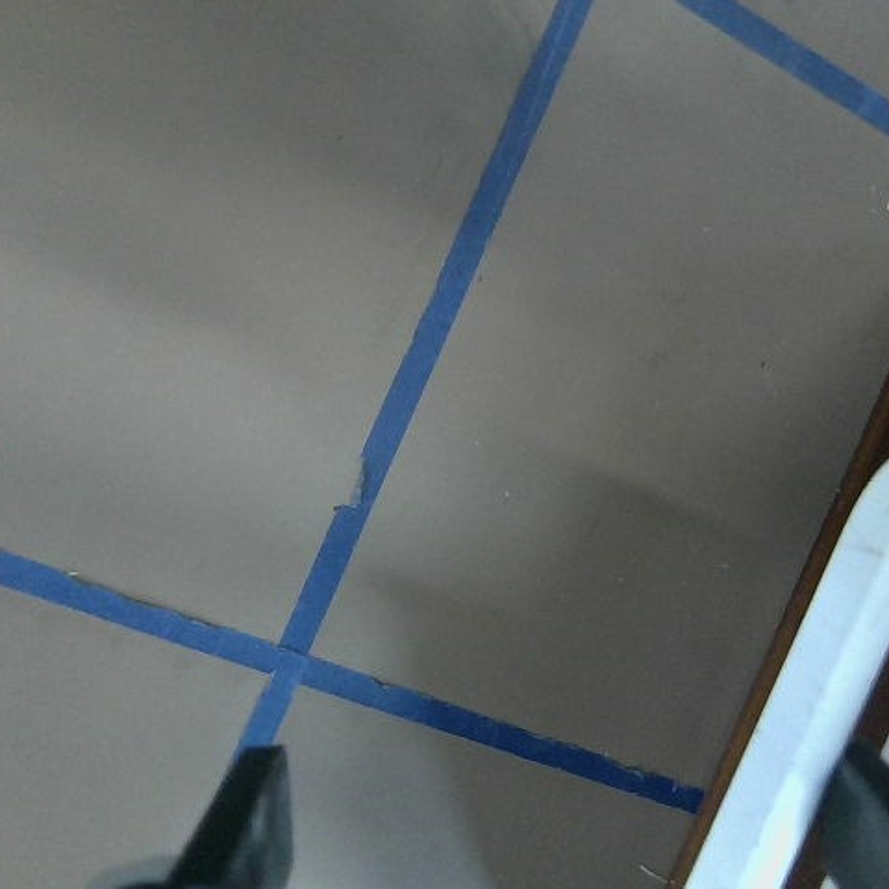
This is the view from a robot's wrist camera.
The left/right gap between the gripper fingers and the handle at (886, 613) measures 6 cm right.
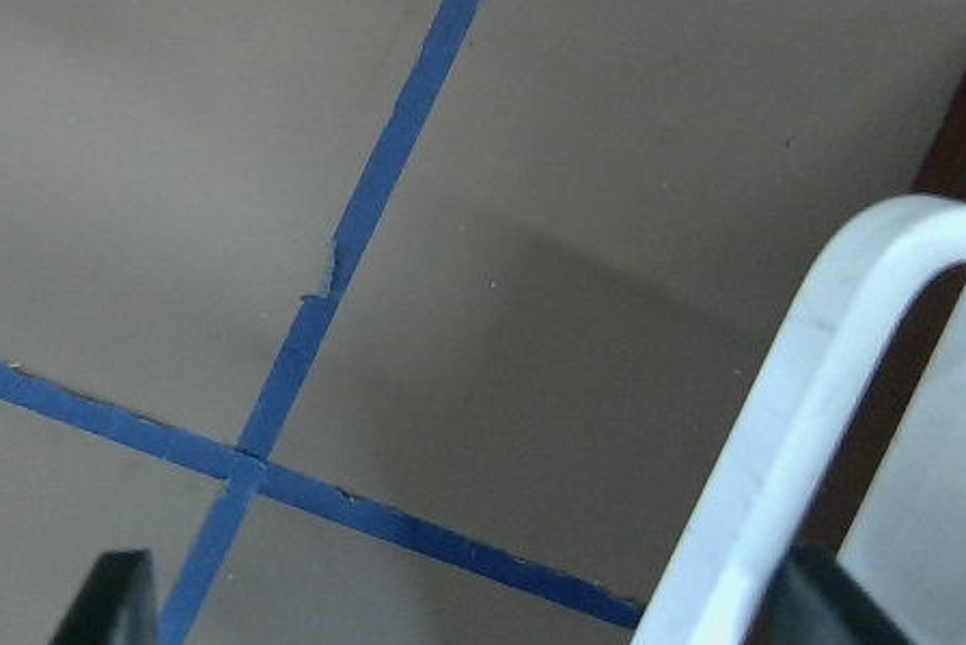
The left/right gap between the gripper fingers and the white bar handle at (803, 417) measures 5 cm right.
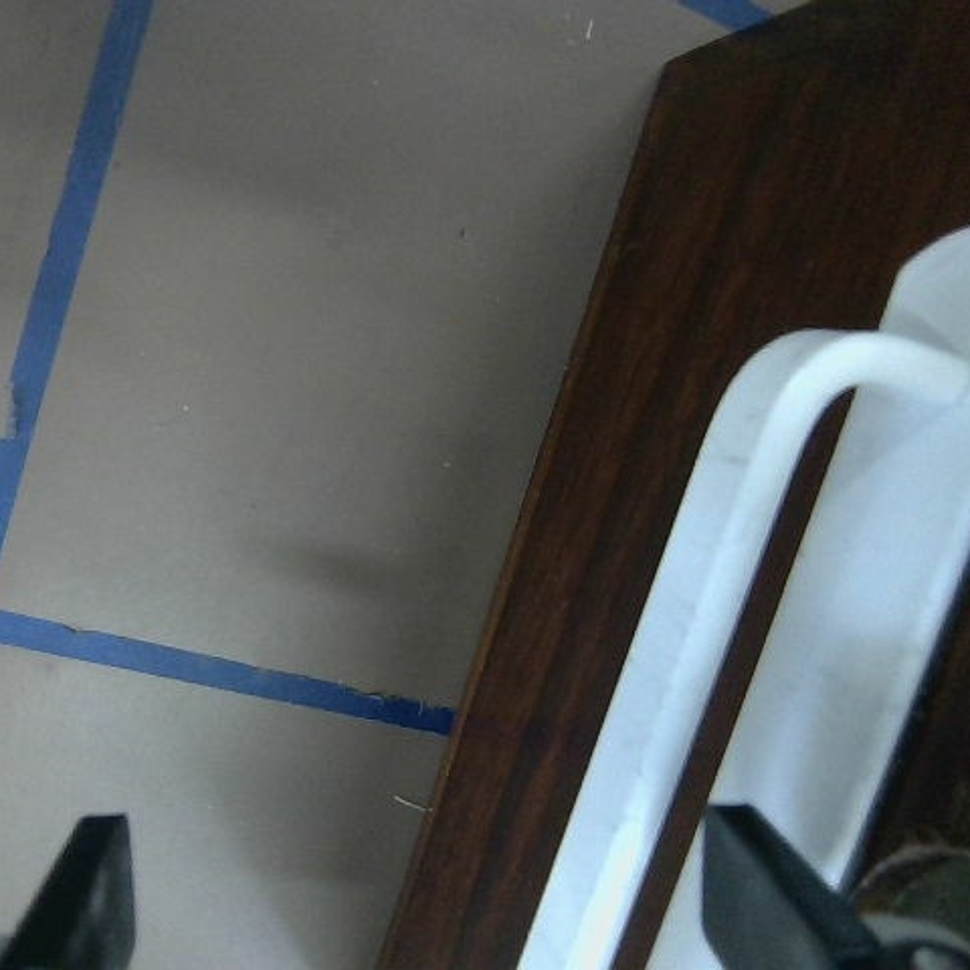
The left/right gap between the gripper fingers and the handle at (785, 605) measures 6 cm right.
